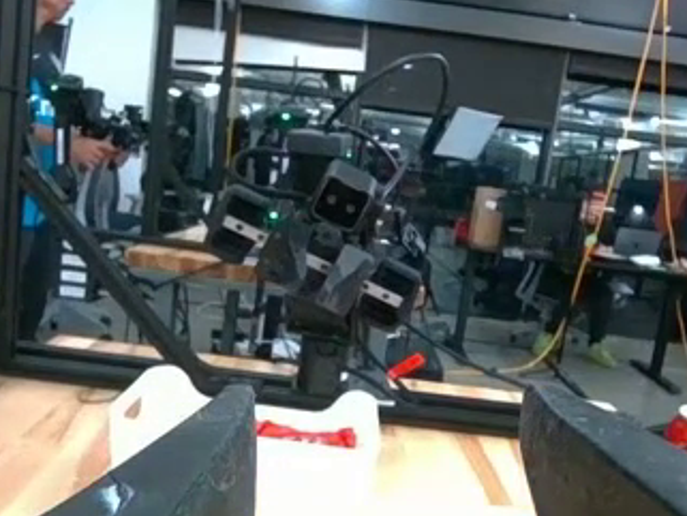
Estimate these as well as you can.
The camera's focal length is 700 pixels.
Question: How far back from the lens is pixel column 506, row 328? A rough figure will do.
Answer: About 442 centimeters

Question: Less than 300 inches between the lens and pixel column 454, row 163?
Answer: Yes

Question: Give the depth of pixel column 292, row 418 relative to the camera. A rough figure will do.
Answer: About 60 centimeters

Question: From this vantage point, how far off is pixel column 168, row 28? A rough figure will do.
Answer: About 256 centimeters

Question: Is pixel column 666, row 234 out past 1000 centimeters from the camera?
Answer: No

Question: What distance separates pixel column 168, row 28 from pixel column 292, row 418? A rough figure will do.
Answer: About 226 centimeters

